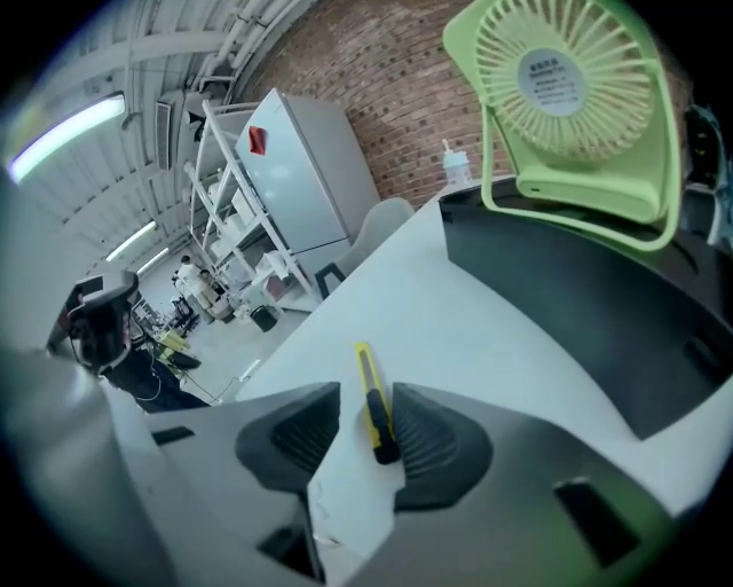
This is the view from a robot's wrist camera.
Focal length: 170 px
Pixel column 210, row 334 sits 2883 mm from the camera.
In this image, the depth of the white table at column 458, row 333 is roughly 130 mm.
The picture puts pixel column 400, row 247 at a depth of 325 mm.
The depth of the utility knife at column 364, row 369 is 132 mm.
The utility knife at column 364, row 369 and the white table at column 458, row 333 sit about 82 mm from each other.
The picture puts pixel column 422, row 202 at a depth of 1110 mm.
Measured in 3D, the distance from pixel column 400, row 247 to pixel column 335, row 179 is 733 mm.
The picture puts pixel column 209, row 321 at a depth of 2910 mm.
